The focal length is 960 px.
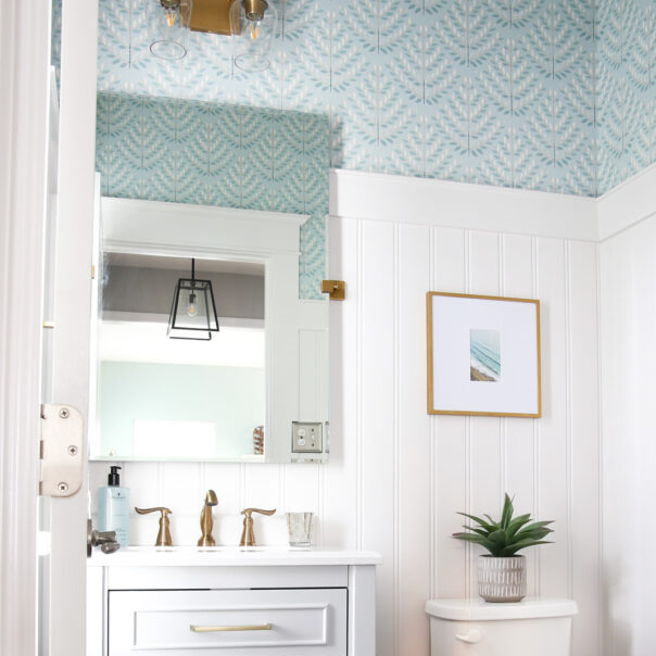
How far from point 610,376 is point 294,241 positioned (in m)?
1.05

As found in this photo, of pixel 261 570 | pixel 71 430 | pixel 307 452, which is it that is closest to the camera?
pixel 71 430

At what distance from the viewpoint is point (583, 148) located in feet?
10.0

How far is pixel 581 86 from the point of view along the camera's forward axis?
3082 millimetres

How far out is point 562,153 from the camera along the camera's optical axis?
3.04m

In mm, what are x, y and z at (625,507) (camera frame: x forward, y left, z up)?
(2783, -863, -523)

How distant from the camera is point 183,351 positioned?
2591 millimetres

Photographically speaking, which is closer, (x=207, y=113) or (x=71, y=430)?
(x=71, y=430)

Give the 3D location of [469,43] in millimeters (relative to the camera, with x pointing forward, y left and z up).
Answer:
(3011, -447, 895)

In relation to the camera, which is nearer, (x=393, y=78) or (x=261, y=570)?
(x=261, y=570)

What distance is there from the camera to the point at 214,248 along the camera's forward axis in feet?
8.71

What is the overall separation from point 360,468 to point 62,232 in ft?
5.68

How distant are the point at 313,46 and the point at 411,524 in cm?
144

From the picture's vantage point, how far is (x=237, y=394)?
261 centimetres

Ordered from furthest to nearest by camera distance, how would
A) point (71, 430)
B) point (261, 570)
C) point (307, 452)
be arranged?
point (307, 452), point (261, 570), point (71, 430)

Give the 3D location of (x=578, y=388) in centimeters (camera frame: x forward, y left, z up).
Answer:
(294, -77, -19)

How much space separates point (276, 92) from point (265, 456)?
41.9 inches

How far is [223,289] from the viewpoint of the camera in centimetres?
263

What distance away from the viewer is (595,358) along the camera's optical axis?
9.74ft

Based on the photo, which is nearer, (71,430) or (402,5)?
(71,430)

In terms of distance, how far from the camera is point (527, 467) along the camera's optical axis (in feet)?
9.40

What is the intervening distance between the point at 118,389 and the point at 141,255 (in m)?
0.37

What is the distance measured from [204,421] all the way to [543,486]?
3.41 ft
